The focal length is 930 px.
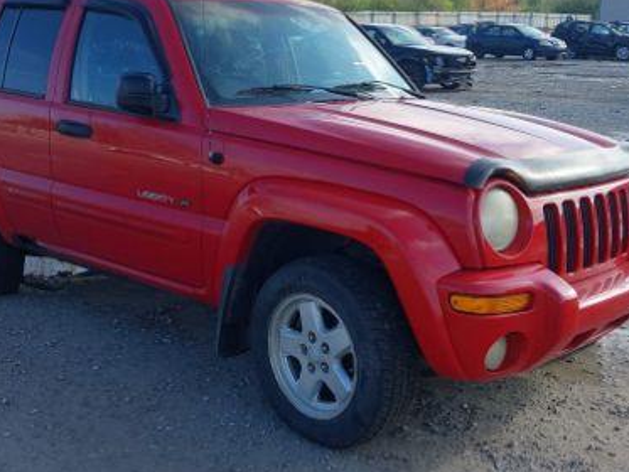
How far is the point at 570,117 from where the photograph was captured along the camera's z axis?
52.1 ft

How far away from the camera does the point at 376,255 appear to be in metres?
3.71

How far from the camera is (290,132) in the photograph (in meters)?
3.94

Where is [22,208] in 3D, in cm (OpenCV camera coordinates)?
(-167, -16, 526)

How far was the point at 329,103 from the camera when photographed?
14.9ft

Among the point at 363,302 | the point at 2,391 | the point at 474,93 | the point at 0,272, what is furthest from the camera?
the point at 474,93

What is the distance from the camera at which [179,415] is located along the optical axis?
4.29 m

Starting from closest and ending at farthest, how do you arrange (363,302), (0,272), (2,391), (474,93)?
1. (363,302)
2. (2,391)
3. (0,272)
4. (474,93)

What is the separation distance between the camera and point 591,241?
3.98 m

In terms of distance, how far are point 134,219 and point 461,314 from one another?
1.86 meters

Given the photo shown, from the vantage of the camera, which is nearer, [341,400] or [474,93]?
[341,400]

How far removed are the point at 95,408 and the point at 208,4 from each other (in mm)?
2103

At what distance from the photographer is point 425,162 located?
3593 mm

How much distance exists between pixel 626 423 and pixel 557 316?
1038 millimetres

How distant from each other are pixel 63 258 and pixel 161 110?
4.57ft

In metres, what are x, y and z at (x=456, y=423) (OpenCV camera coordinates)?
(0.63, 0.84, 4.25)

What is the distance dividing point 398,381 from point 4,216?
2.86 meters

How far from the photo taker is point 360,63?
17.0 ft

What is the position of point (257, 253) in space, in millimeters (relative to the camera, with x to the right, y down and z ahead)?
(-254, 78, 4113)

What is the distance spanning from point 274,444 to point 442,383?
103 cm

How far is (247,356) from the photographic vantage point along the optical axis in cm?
501

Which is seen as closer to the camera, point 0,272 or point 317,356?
point 317,356

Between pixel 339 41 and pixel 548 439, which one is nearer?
pixel 548 439
